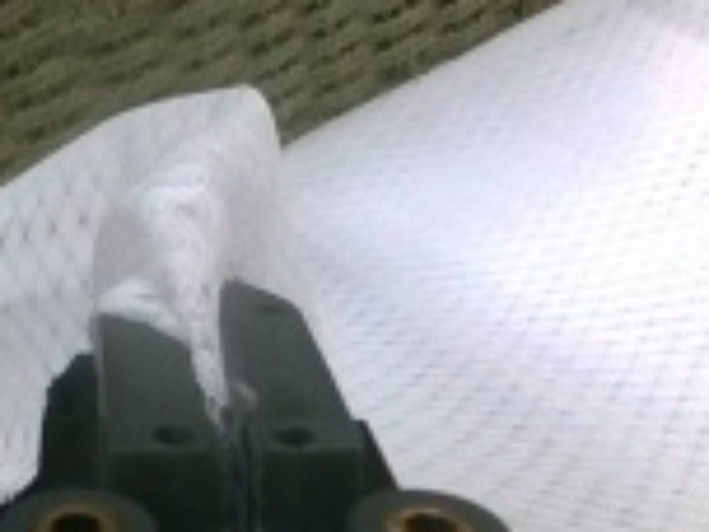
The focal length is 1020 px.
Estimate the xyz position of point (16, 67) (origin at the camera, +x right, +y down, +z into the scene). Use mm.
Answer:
(-92, -55, 269)

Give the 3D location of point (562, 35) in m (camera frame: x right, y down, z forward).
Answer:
(0.067, -0.078, 0.375)

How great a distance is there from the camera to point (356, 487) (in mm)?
83

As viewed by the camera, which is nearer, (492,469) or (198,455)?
(198,455)

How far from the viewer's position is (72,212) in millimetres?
159

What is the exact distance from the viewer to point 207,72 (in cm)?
31.0

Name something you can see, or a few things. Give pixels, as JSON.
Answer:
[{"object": "mesh", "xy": [95, 291]}]

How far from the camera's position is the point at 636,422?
0.255 m

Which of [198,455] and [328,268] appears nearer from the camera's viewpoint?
[198,455]

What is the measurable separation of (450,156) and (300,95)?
0.051 meters

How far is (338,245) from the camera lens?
0.307m

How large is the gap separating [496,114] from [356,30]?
0.171ft

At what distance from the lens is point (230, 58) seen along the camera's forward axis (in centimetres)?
31.3

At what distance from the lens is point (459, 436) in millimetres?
255

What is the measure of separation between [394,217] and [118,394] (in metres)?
0.231

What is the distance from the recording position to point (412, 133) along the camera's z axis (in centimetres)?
34.2

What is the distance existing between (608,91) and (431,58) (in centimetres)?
5.7
